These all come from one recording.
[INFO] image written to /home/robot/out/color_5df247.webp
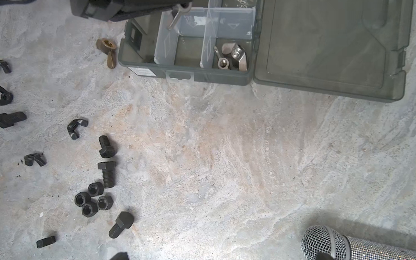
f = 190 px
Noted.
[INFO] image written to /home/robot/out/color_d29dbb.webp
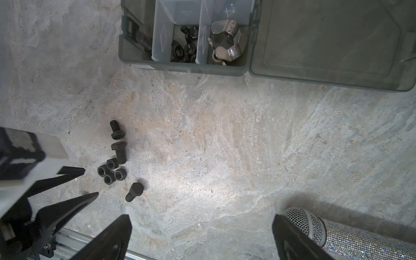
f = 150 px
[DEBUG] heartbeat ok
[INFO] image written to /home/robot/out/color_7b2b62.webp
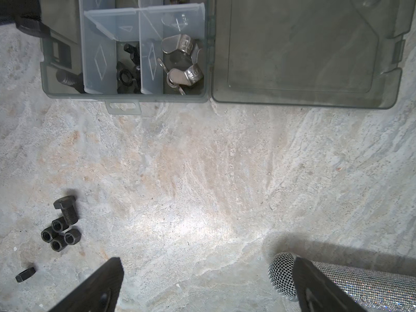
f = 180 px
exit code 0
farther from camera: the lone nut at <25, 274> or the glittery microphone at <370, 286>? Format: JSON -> {"value": "lone nut"}
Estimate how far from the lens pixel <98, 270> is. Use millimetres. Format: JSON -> {"value_mm": 78}
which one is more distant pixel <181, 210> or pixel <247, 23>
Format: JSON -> {"value": "pixel <181, 210>"}
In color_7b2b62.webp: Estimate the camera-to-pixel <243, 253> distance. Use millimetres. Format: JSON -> {"value_mm": 248}
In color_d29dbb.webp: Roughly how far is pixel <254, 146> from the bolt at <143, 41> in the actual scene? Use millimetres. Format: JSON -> {"value_mm": 253}
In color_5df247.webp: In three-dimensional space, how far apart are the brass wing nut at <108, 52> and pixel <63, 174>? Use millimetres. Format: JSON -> {"value_mm": 220}
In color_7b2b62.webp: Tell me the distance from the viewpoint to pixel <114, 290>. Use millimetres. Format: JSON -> {"value_mm": 81}
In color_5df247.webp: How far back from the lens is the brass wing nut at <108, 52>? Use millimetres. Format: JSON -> {"value_mm": 364}
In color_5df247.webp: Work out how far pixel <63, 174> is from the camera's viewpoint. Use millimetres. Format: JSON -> {"value_mm": 355}
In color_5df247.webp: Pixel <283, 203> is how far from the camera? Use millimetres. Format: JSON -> {"value_mm": 260}
